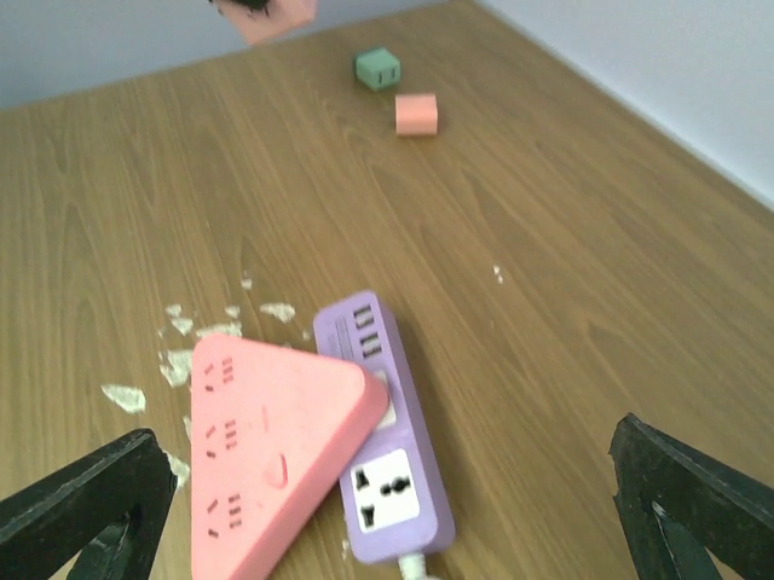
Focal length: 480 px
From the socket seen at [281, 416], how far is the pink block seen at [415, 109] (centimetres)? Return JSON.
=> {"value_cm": 34.1}
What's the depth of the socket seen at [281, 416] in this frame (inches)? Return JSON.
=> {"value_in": 10.2}
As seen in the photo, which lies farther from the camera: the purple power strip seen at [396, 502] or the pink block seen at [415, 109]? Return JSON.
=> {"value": "pink block"}
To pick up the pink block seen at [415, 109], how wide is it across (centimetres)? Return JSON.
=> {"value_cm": 4.1}
